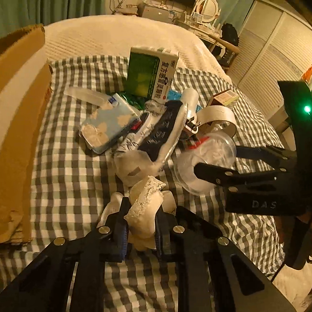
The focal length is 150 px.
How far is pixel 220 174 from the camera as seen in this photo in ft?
0.419

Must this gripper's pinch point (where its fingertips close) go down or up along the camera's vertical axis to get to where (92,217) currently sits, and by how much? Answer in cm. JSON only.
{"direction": "down", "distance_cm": 2.8}

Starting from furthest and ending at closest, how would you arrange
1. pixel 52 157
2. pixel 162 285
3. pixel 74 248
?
pixel 52 157, pixel 162 285, pixel 74 248

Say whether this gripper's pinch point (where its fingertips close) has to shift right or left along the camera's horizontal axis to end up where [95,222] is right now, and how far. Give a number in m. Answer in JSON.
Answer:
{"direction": "left", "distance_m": 0.053}

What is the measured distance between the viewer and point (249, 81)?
179.8cm

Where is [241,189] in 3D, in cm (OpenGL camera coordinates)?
(6.9, -2.6, -10.3)

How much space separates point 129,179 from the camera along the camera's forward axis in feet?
0.471

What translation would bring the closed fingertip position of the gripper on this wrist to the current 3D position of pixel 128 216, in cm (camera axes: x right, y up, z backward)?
(-0.3, 0.4, 4.0)

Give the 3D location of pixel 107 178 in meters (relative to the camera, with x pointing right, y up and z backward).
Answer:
(-0.060, -0.027, -0.176)

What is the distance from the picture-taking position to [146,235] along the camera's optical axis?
3.62 inches

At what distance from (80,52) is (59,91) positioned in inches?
5.49

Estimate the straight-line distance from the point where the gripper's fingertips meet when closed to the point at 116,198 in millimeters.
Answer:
43

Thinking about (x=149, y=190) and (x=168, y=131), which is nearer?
(x=149, y=190)

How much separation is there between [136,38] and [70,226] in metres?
0.482

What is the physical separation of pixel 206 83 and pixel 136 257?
1.315ft

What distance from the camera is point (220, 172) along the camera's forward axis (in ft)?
0.422

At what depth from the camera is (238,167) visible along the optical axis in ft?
0.831

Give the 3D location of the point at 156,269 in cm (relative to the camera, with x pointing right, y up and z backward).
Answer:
(0.4, -12.8, -13.2)

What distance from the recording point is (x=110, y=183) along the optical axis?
17.4cm

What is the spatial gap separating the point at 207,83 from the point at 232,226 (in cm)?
33.7

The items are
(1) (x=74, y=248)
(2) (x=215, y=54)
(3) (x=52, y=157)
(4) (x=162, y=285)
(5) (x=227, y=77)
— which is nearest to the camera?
(1) (x=74, y=248)

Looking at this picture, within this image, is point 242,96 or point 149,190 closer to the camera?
point 149,190

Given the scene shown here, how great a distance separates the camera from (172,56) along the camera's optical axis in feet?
0.612

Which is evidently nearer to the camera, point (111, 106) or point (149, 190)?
point (149, 190)

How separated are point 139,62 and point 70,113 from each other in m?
0.137

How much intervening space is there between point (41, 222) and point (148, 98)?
250mm

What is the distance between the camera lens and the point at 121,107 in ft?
0.585
